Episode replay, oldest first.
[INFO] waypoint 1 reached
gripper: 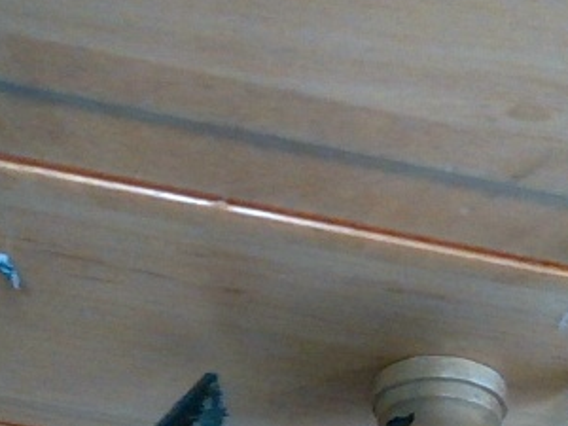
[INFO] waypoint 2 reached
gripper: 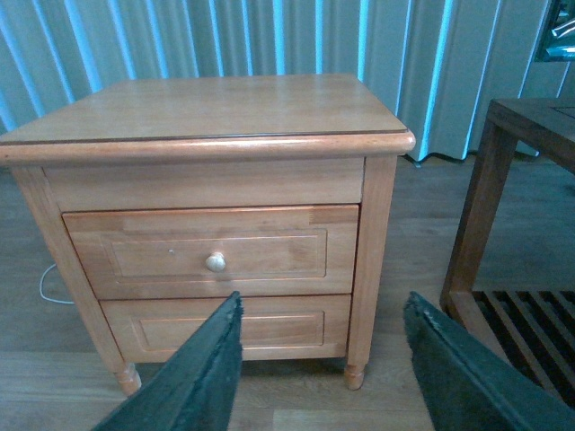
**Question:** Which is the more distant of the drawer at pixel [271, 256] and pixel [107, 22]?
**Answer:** Between the drawer at pixel [271, 256] and pixel [107, 22], the more distant from the lens is pixel [107, 22].

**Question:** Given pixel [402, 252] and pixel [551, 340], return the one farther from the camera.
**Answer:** Comparing pixel [551, 340] and pixel [402, 252], the more distant object is pixel [402, 252].

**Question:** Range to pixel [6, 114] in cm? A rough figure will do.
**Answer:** In this image, the depth of pixel [6, 114] is roughly 142 centimeters.

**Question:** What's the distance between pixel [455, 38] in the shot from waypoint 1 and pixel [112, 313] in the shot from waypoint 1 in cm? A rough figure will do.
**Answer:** The real-world distance between pixel [455, 38] in the shot from waypoint 1 and pixel [112, 313] in the shot from waypoint 1 is approximately 6 centimeters.

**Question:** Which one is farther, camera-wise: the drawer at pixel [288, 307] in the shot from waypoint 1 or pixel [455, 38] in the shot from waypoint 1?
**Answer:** Between the drawer at pixel [288, 307] in the shot from waypoint 1 and pixel [455, 38] in the shot from waypoint 1, the one lying at greater depth is the drawer at pixel [288, 307] in the shot from waypoint 1.

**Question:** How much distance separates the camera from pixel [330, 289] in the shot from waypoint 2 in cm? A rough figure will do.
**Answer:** The distance between the lens and pixel [330, 289] in the shot from waypoint 2 is 51 centimeters.

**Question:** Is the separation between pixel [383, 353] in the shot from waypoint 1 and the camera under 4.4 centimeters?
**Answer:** nope

